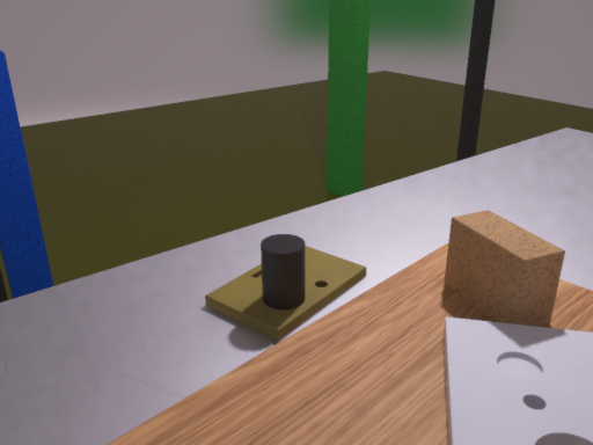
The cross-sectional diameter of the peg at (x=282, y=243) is 3.9 cm.
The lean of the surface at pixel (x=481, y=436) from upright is 90 deg.
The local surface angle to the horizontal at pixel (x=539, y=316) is 90 deg.
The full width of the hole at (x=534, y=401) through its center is 1.5 cm.
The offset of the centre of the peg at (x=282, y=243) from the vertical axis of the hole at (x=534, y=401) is 22.4 cm.
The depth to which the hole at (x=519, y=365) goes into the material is 0.4 cm.
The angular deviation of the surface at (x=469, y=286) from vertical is 0 deg.
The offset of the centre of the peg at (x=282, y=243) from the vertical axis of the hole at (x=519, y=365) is 20.4 cm.
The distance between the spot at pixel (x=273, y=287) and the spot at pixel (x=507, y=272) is 19.6 cm.
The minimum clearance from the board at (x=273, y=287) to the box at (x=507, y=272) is 7.6 cm.
